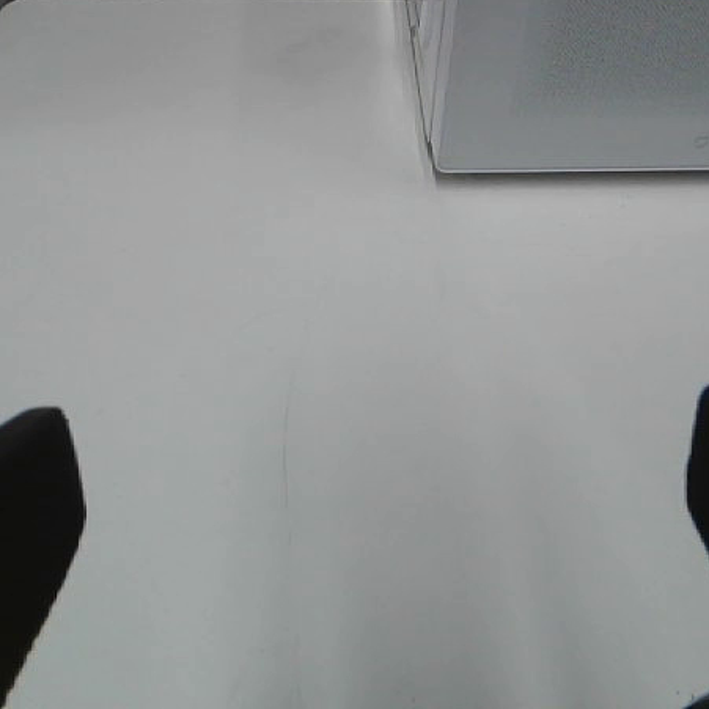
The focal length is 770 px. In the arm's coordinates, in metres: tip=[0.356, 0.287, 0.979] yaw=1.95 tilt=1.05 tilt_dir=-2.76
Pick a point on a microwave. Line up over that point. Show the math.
Microwave: at (558, 63)
Spot straight below the gripper: below the image
Gap right in the image ≈ 0.105 m
Gap up in the image ≈ 0.348 m
Image right, in the arm's axes = (cos(yaw), sin(yaw)) = (cos(1.95), sin(1.95)) = (-0.370, 0.929)
Image up, in the arm's axes = (-sin(yaw), cos(yaw)) = (-0.929, -0.370)
Move = gap right × image right + gap up × image up = 0.105 × (-0.370, 0.929) + 0.348 × (-0.929, -0.370) = (-0.362, -0.031) m
Goal = tip + move = (0.356, 0.287) + (-0.362, -0.031) = (-0.006, 0.256) m
Distance to move = √((-0.362)² + (-0.031)²) = 0.363 m
Already lined up (within 0.02 m)? 0.363 ≥ 0.02, so no
